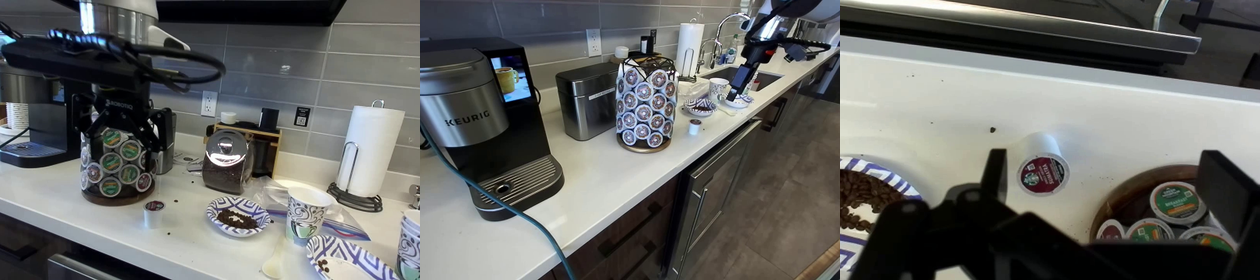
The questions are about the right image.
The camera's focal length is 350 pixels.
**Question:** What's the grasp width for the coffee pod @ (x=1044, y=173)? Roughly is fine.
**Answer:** Approximately 2 in.

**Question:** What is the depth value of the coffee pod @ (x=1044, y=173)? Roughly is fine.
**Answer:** Approximately 13 in.

